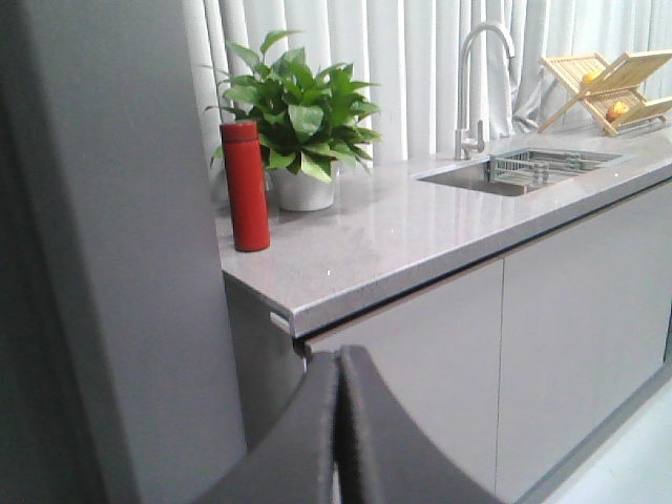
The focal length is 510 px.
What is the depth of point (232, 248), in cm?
98.5
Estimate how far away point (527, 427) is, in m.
1.25
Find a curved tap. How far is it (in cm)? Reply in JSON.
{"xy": [463, 95], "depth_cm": 174.2}
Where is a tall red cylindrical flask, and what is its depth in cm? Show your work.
Location: (246, 186)
Endpoints: (238, 121), (254, 250)
Span in the image = √((254 - 238)² + (250 - 121)²) = 130 px
True span ≈ 23.6 cm
Distance = focal length · true span / span in the image = 510 · 23.6 / 130 = 92.6 cm
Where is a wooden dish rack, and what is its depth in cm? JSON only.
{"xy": [614, 84], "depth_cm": 193.2}
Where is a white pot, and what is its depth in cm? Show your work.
Location: (305, 193)
Endpoints: (274, 190), (333, 190)
Span in the image = 333 - 274 = 59 px
True span ≈ 13.7 cm
Distance = focal length · true span / span in the image = 510 · 13.7 / 59 = 118.4 cm
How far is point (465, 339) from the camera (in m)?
1.00
